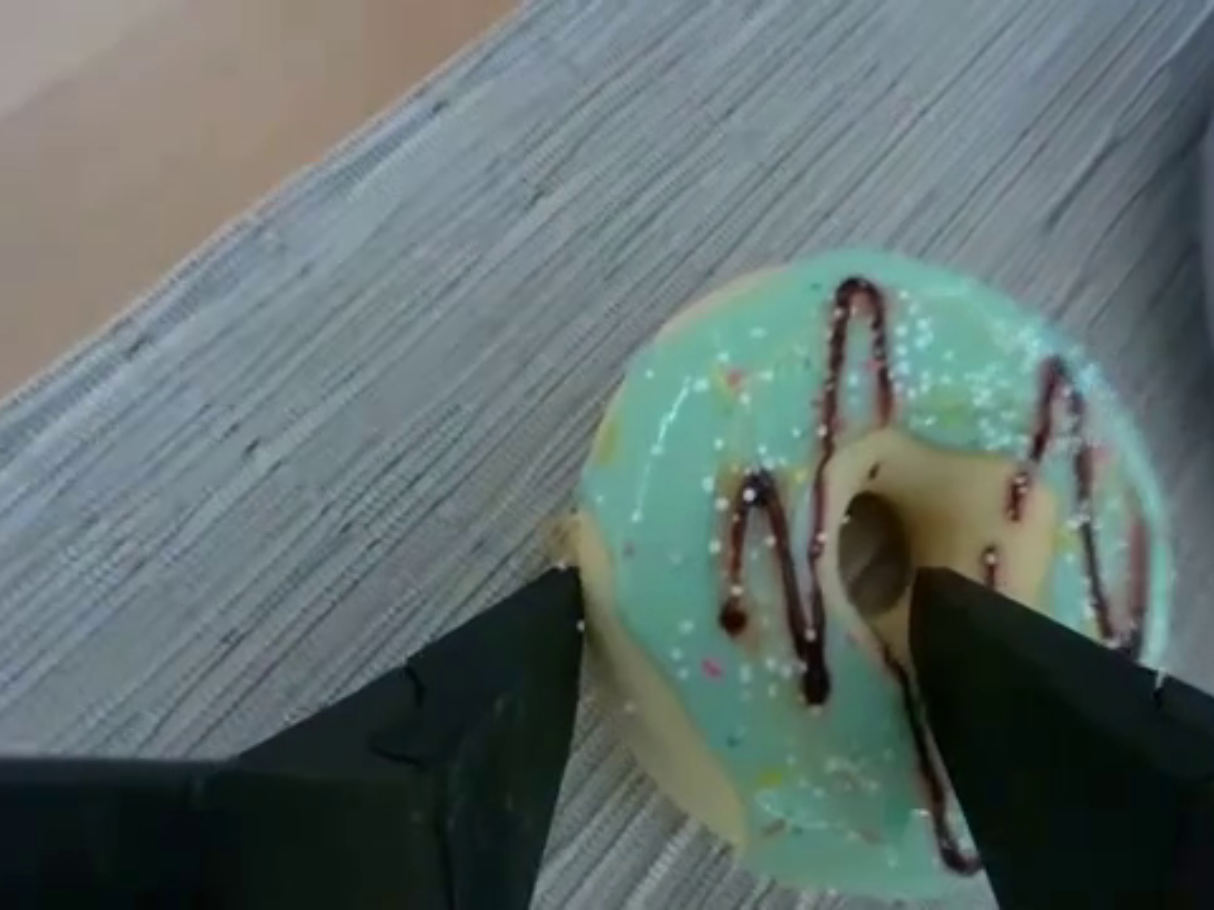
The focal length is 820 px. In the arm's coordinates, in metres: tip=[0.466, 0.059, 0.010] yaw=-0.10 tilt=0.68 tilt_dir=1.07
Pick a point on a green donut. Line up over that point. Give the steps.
Green donut: pixel (873, 542)
Going straight down, the gripper lands at: (728, 607)
Gap right in the picture ≈ 0.019 m
Gap up in the picture ≈ 0.009 m
Picture right, in the arm's axes = (cos(yaw), sin(yaw)) = (cos(-0.10), sin(-0.10)) = (0.995, -0.100)
Picture up, in the arm's axes = (-sin(yaw), cos(yaw)) = (0.100, 0.995)
Move = gap right * picture right + gap up * picture up = 0.019 * (0.995, -0.100) + 0.009 * (0.100, 0.995) = (0.020, 0.007) m
Target = tip + move = (0.466, 0.059) + (0.020, 0.007) = (0.486, 0.066) m
Distance to move = sqrt(0.020^2 + 0.007^2) = 0.021 m
Lined up already (within 0.02 m)? 0.021 >= 0.02, so no
